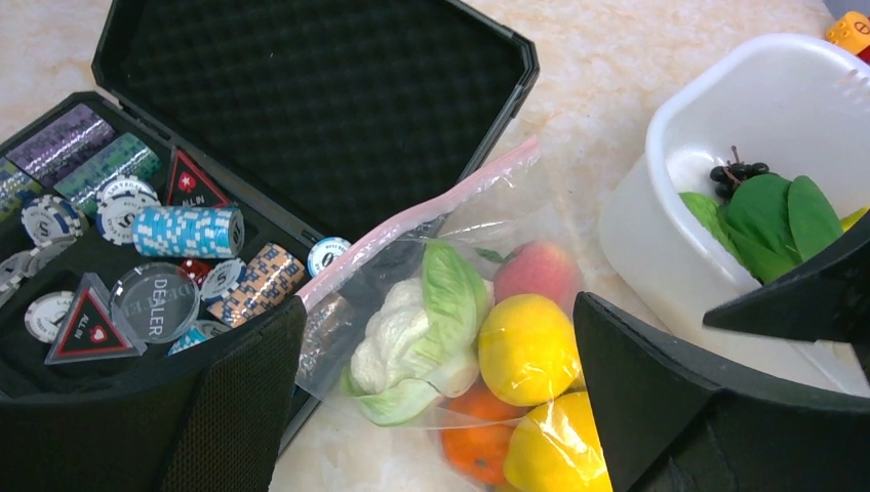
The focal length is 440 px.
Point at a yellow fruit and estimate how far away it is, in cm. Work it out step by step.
Pixel: (526, 345)
Opposite edges: (516, 295), (537, 404)
Span in the image = sqrt((537 - 516)^2 + (404 - 295)^2) = 111 px
True span: about 6.9 cm
Depth = focal length * true span / span in the image = 440 * 6.9 / 111 = 27.4 cm
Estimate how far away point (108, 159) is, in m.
0.345
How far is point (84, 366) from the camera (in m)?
0.311
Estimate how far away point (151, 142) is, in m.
0.373
